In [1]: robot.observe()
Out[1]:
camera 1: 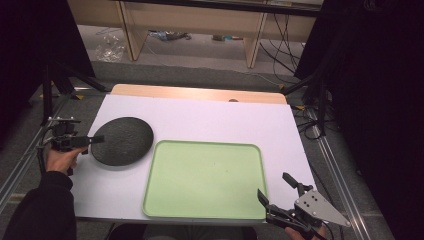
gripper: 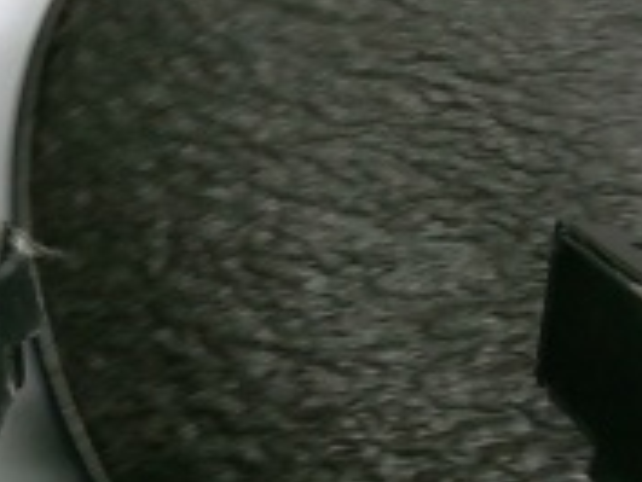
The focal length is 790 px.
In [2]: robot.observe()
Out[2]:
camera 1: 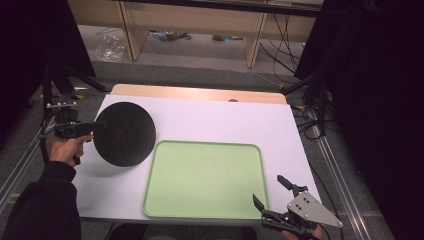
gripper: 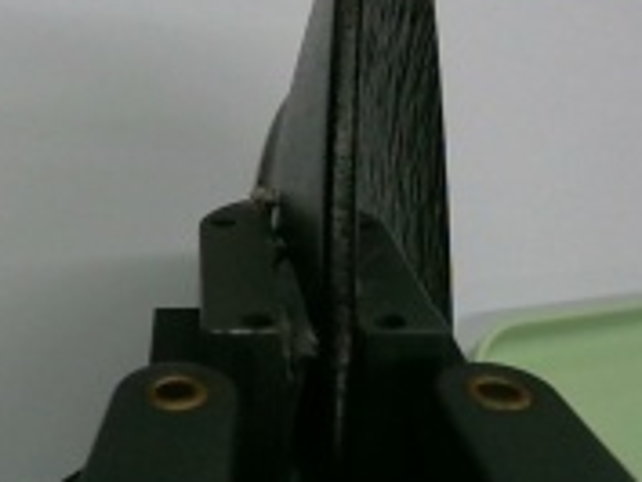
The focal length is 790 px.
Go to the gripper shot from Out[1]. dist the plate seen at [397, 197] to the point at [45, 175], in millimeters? My estimate is 76 mm.
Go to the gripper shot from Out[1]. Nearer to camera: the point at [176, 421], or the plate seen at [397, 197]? That's the point at [176, 421].
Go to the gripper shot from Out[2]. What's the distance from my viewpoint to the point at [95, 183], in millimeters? 246 mm, roughly.
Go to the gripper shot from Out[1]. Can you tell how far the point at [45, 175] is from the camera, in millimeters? That's 131 mm.
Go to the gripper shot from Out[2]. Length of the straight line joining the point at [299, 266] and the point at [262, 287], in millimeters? Estimated: 8 mm.
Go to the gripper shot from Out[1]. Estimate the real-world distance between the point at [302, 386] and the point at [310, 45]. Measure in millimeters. I'd say 77 mm.
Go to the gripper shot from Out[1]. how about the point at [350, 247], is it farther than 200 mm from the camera No.
